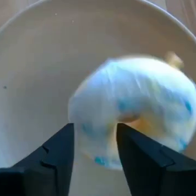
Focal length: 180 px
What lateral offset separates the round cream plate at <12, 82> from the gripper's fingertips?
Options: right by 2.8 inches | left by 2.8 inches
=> left by 2.8 inches
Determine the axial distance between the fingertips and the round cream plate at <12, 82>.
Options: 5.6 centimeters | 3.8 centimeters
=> 5.6 centimeters
